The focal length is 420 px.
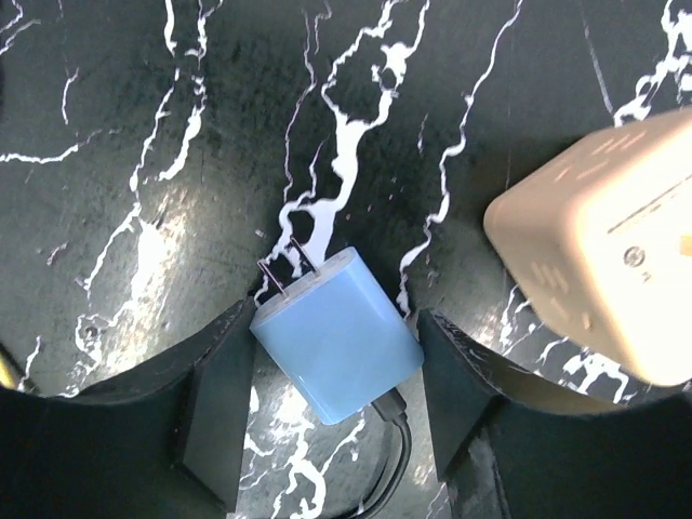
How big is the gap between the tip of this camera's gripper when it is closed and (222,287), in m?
0.04

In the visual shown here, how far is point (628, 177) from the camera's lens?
0.322 feet

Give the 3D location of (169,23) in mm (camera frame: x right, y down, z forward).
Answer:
(-57, -77, 133)

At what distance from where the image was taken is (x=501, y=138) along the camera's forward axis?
0.494ft

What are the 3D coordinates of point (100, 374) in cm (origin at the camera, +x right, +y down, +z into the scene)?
(-9.0, 4.1, 15.3)

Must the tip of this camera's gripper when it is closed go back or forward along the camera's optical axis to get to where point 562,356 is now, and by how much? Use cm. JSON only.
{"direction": "forward", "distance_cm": 2.1}

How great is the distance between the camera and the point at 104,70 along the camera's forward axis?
13.4cm

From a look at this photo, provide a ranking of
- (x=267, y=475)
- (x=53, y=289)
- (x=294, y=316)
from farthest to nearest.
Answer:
(x=267, y=475)
(x=53, y=289)
(x=294, y=316)

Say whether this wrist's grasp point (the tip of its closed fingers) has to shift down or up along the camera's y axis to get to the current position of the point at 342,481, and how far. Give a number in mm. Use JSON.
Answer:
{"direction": "down", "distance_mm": 70}

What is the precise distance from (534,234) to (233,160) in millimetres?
98

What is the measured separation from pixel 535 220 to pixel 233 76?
0.343 feet

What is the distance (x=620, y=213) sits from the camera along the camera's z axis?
0.10 metres

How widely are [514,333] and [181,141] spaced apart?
0.14m

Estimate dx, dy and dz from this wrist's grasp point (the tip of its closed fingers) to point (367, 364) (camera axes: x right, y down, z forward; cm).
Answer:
(0.8, 1.1, -2.2)

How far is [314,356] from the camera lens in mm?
126

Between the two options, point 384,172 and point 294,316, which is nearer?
point 294,316

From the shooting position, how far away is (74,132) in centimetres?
13.6

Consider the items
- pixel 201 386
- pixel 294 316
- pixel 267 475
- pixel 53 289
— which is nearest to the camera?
pixel 201 386

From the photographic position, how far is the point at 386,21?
0.14m

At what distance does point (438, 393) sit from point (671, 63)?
152 millimetres

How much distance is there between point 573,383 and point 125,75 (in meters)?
0.20

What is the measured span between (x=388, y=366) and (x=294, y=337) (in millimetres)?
30

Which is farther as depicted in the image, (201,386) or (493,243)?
(493,243)

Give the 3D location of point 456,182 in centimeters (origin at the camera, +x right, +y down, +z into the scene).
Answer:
(3.9, -2.9, 15.2)

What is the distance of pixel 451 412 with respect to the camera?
8.3 cm

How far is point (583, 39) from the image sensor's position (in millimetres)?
147

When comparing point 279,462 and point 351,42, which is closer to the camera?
point 351,42
